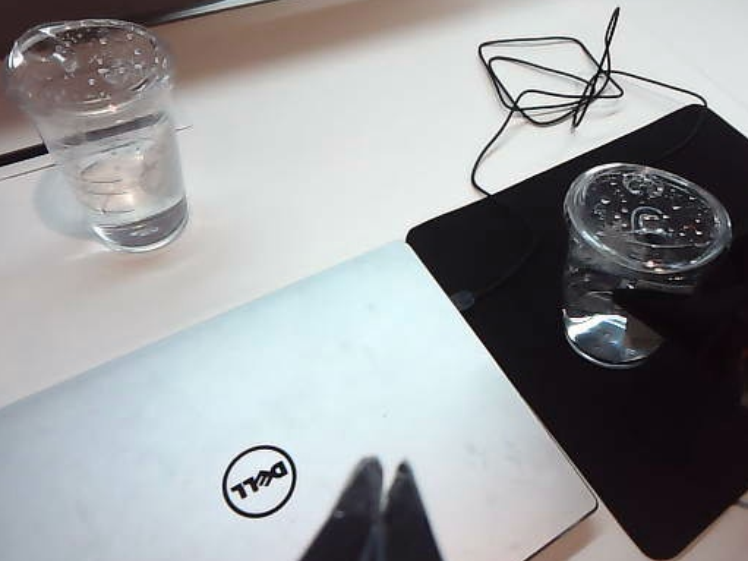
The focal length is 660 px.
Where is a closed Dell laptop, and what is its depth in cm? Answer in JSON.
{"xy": [249, 453], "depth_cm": 39.0}
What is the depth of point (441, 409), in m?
0.422
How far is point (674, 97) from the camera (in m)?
0.692
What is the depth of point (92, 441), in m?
0.384
